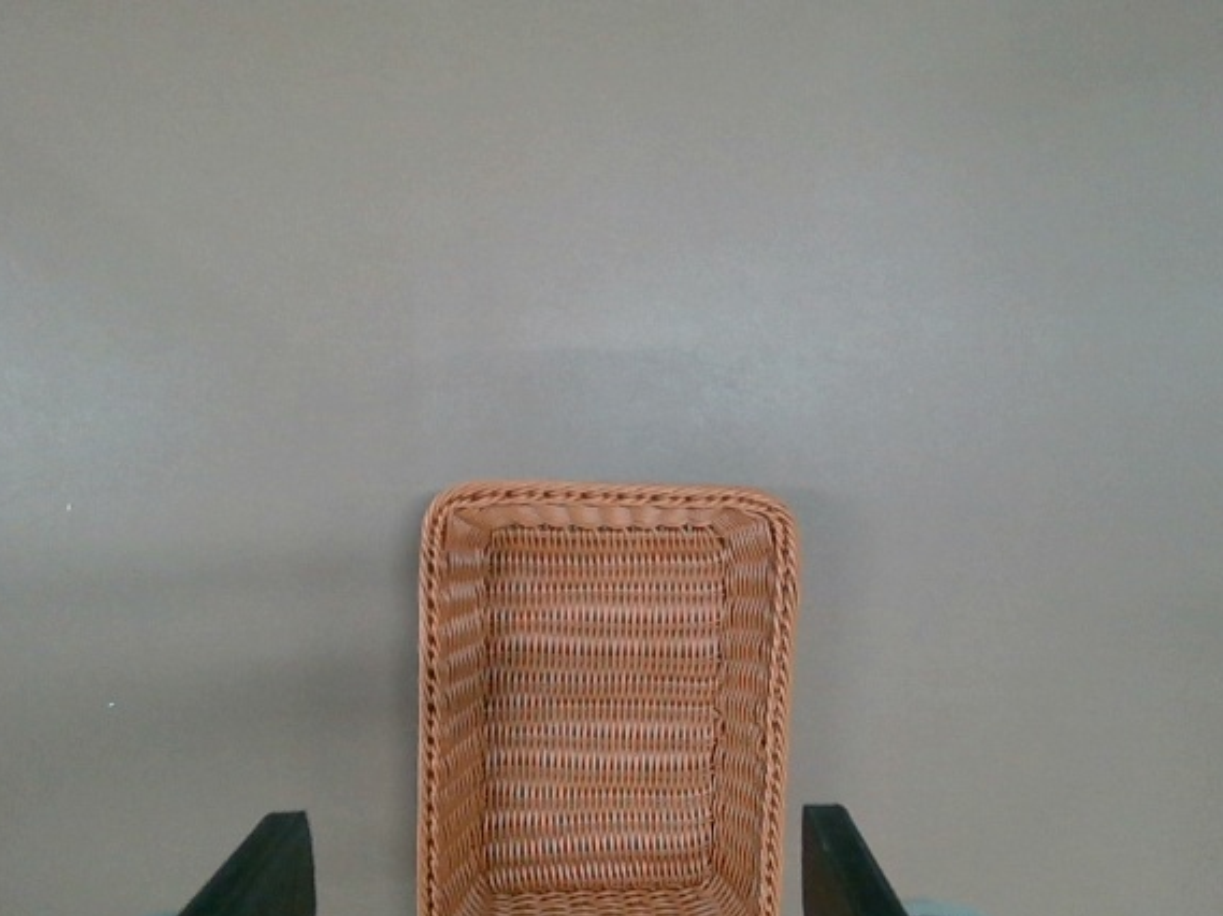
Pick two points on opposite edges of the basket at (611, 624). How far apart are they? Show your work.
True size ~ 23.9 cm
Opposite edges: (423, 731), (786, 734)
Apparent size = sqrt((786 - 423)**2 + (734 - 731)**2) = 363 px
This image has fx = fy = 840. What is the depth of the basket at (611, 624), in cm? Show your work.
Depth = focal length * true size / apparent size = 840 * 23.9 / 363 = 55.3 cm
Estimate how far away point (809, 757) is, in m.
0.616
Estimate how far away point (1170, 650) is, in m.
0.617
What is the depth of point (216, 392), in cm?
57.9
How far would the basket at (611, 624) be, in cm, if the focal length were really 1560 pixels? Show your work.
Depth = focal length * true size / apparent size = 1560 * 23.9 / 363 = 102.7 cm
